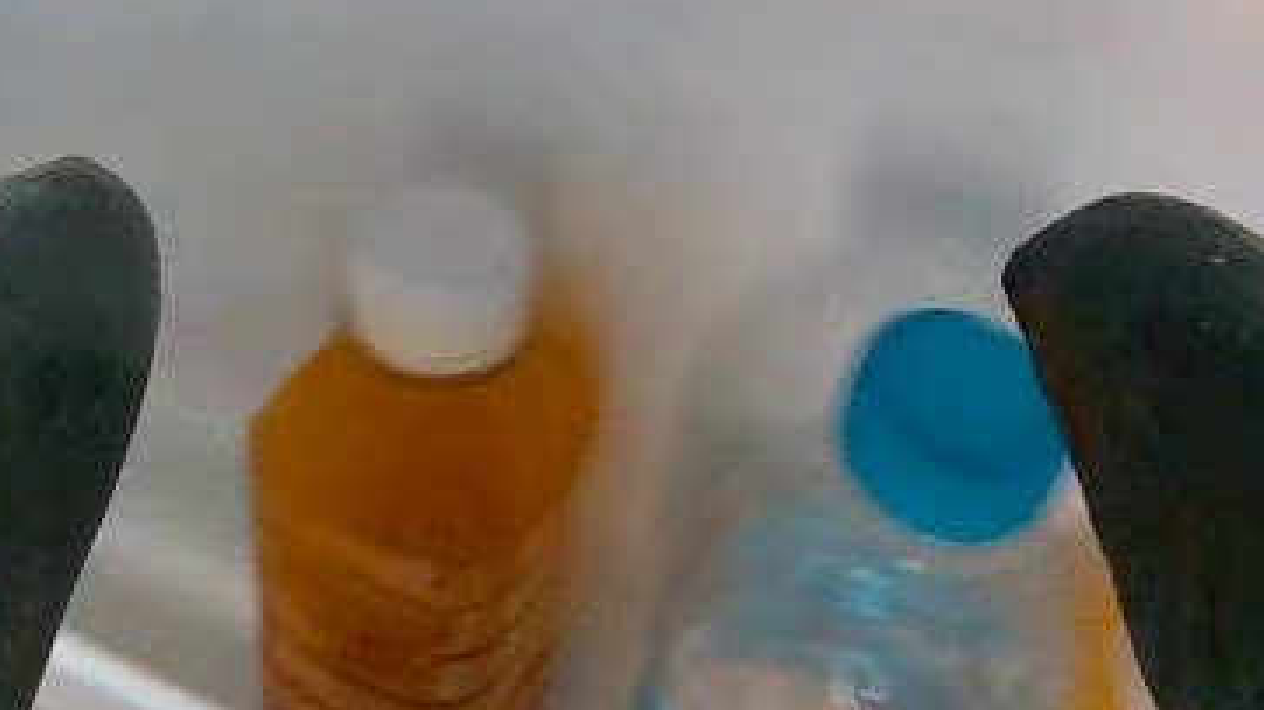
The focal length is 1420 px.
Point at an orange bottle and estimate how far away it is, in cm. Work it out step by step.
Position in the image: (421, 452)
Edges: (253, 464), (566, 523)
Apparent size = sqrt((566 - 253)**2 + (523 - 464)**2) = 319 px
Physical size ~ 5.7 cm
Distance = focal length * physical size / apparent size = 1420 * 5.7 / 319 = 25.4 cm
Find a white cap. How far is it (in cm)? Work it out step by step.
Position in the image: (442, 253)
Edges: (441, 187), (441, 375)
Apparent size = 375 - 187 = 188 px
Physical size ~ 3.1 cm
Distance = focal length * physical size / apparent size = 1420 * 3.1 / 188 = 23.4 cm
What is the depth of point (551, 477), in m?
0.247
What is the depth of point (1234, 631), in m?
0.076
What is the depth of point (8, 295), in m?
0.076
